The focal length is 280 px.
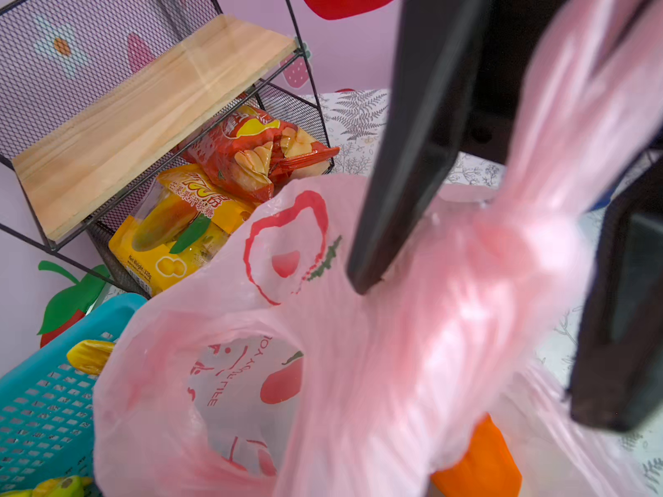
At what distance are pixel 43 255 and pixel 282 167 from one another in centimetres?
33.8

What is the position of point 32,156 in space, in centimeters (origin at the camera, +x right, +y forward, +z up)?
(-30.5, 30.0, 8.8)

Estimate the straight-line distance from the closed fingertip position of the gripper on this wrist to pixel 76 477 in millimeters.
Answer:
292

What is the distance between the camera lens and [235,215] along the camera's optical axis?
1.016 feet

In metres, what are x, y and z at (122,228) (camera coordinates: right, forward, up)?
(-0.247, 0.341, 0.021)

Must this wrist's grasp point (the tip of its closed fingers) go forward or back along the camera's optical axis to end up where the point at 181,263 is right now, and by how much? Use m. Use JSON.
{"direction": "forward", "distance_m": 0.219}

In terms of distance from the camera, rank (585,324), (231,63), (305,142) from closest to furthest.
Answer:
(585,324), (231,63), (305,142)

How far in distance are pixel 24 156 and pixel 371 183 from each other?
0.414 metres

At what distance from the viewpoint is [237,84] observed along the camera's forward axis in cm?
28.5

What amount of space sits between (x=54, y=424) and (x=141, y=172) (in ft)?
0.842

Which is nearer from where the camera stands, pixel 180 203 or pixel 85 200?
pixel 85 200

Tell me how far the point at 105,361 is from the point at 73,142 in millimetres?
208

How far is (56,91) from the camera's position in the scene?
39.1 cm

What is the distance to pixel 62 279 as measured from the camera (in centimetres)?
40.0

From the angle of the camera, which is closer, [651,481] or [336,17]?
[651,481]

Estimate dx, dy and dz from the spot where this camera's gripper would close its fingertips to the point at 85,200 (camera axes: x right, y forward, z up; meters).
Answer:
(-0.211, 0.155, 0.092)

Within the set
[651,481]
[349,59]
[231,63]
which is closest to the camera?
[651,481]

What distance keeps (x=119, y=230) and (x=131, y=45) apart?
0.332m

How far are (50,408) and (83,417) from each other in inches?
1.32

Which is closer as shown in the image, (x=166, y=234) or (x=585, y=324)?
(x=585, y=324)

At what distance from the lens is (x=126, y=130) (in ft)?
0.943

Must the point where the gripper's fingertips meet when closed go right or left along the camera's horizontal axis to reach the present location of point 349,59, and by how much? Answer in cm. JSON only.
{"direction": "right", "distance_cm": 3.2}

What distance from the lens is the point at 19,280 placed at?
359 mm

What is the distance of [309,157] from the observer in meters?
0.344

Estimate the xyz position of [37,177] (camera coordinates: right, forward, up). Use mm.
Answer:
(-280, 280, 63)

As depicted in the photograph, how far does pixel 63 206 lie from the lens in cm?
25.0

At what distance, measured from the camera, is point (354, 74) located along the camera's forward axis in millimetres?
563
